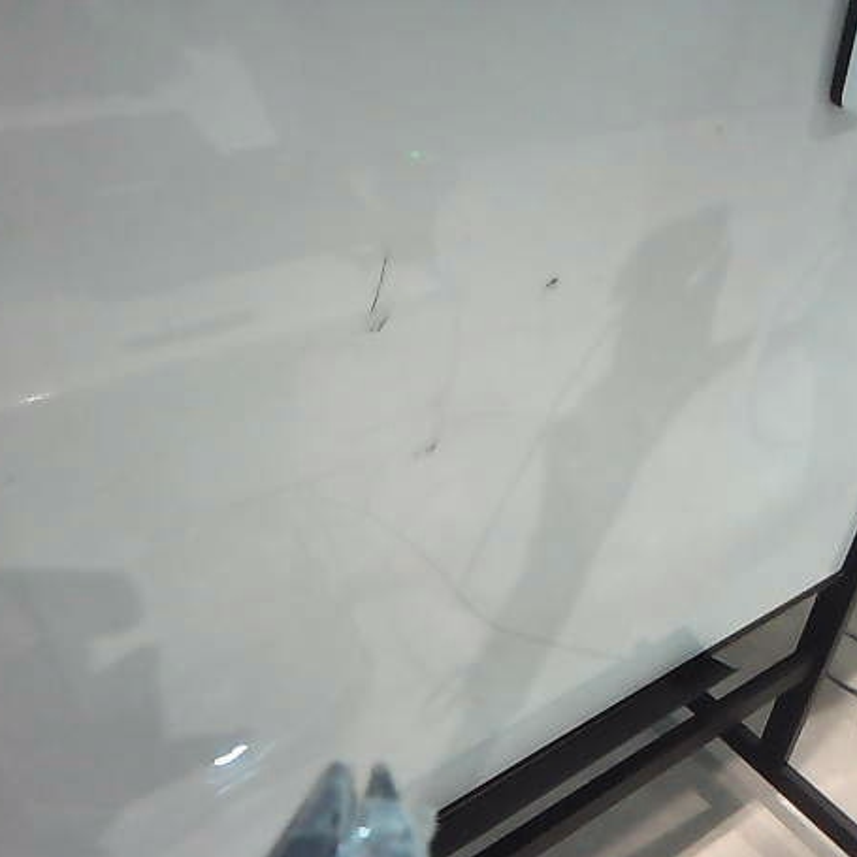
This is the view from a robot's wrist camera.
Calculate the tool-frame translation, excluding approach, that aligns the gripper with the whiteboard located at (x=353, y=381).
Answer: Left 4 cm, down 10 cm.
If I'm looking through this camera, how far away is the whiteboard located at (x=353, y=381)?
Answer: 45 cm.
